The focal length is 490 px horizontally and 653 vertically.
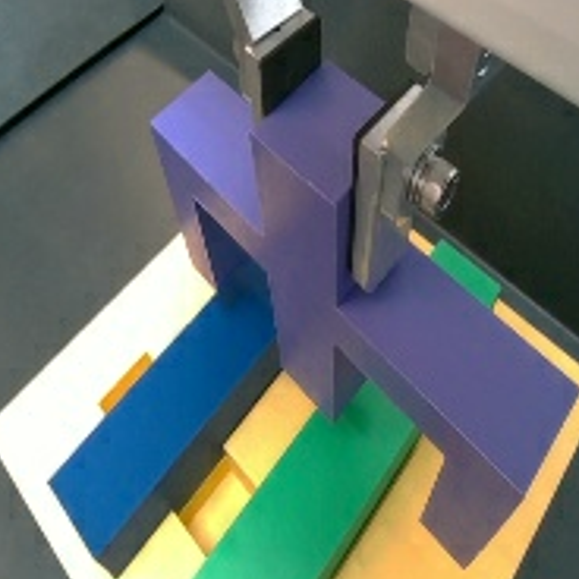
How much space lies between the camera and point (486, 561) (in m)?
0.212

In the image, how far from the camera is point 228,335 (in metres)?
0.241

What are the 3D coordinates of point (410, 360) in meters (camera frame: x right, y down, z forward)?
(0.035, 0.015, 0.141)

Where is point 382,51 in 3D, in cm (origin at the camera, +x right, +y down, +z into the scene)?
(6.6, -12.6, 34.9)

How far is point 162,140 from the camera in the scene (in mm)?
196

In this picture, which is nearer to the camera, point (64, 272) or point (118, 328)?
point (118, 328)

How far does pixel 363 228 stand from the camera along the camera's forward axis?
0.129 metres

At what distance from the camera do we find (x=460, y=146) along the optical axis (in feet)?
1.069

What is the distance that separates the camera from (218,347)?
238mm

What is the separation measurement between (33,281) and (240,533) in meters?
0.250

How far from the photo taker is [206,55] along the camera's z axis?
0.473 m

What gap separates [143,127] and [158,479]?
0.938 feet

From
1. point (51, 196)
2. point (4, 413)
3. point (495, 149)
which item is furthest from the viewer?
point (51, 196)

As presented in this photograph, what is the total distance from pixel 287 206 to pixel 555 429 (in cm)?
8.7

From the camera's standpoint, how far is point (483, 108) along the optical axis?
11.91 inches

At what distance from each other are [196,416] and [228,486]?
51mm

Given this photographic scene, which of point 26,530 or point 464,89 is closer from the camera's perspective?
point 464,89

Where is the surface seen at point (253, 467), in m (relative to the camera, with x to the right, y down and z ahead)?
(-0.017, 0.065, 0.237)

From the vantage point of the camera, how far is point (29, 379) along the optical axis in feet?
1.077

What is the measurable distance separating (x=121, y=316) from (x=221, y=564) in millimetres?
133

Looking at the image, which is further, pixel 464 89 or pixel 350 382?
pixel 350 382

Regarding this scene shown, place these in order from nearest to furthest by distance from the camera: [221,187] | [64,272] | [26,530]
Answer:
[221,187], [26,530], [64,272]

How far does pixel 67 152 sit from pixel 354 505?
34.6 centimetres
